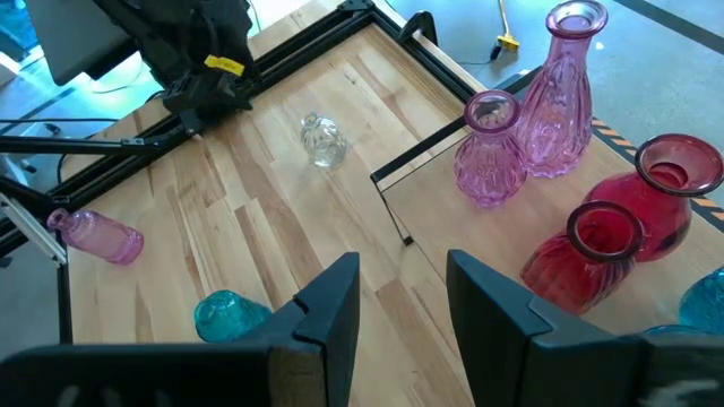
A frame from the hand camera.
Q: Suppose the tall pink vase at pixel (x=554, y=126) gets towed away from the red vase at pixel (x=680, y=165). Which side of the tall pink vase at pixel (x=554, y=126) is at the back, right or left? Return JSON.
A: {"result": "right"}
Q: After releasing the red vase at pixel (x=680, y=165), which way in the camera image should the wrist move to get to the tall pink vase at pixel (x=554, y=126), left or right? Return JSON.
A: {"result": "left"}
